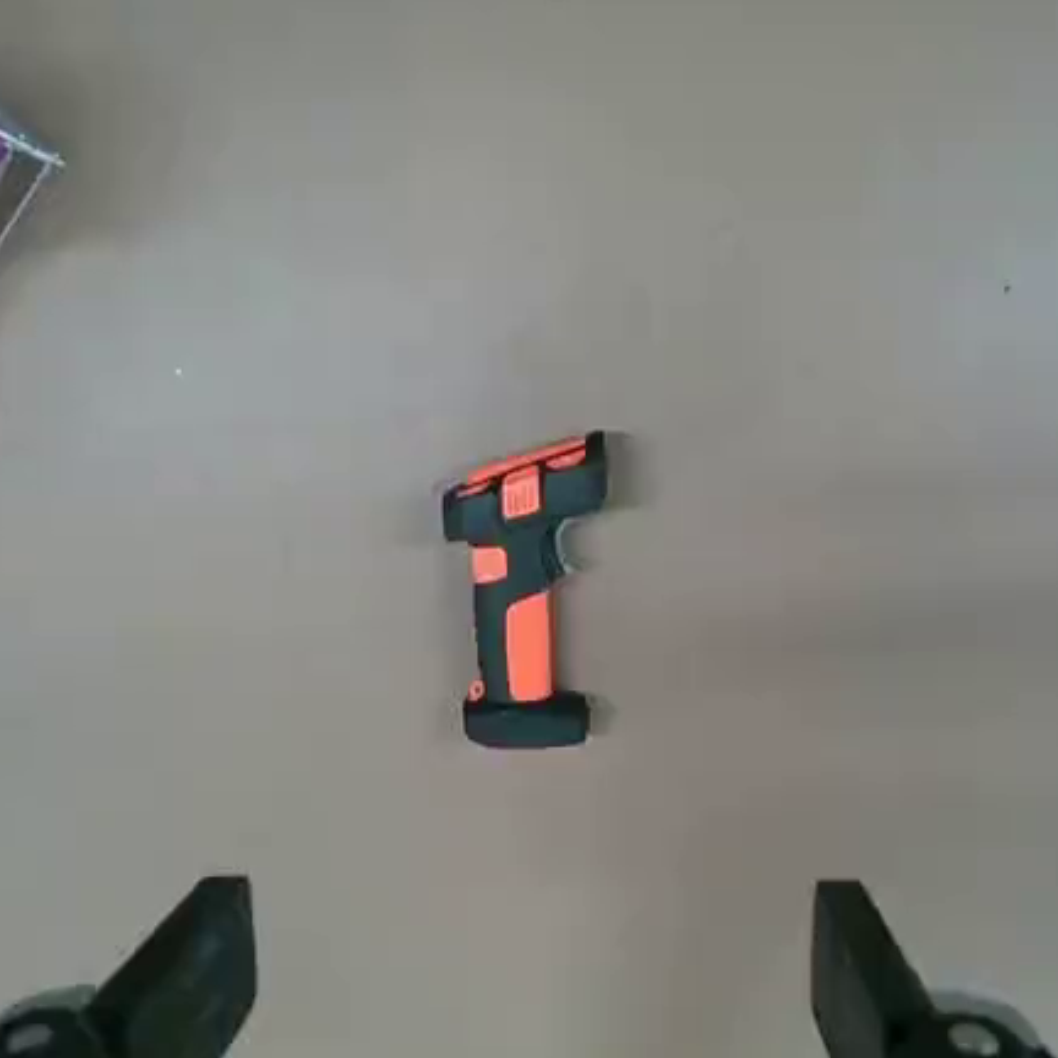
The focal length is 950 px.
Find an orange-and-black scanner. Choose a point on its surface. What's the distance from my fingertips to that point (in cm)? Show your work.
Where the fingertips would meet: pixel (539, 895), depth ≈ 15.6 cm
Orange-and-black scanner: pixel (513, 505), depth ≈ 54.3 cm
Ahead = object depth - fingertip depth = 54.3 - 15.6 = 38.7 cm
Right of the fingertips ≈ -3.5 cm
Down from the fingertips ≈ -9.7 cm
Total distance = √(ahead² + right² + down²) = √(38.7² + (-3.5)² + (-9.7)²) = 40.1 cm
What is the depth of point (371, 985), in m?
0.659
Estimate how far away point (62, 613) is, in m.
0.619
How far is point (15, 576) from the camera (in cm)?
61.6
